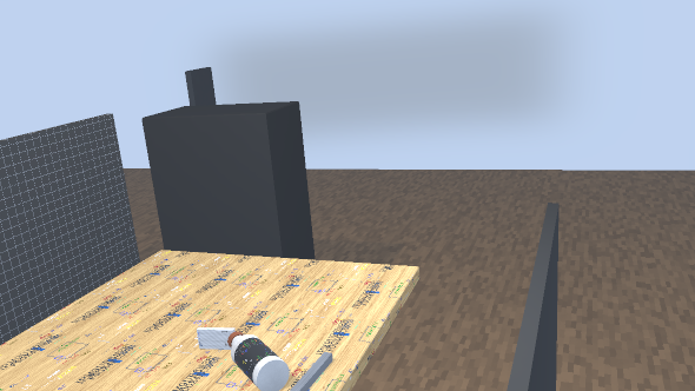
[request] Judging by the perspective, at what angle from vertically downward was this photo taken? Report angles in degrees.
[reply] 74°
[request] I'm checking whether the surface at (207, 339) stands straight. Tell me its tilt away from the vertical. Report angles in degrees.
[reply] 0°
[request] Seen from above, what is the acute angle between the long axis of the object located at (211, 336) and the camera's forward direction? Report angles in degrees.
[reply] 78°
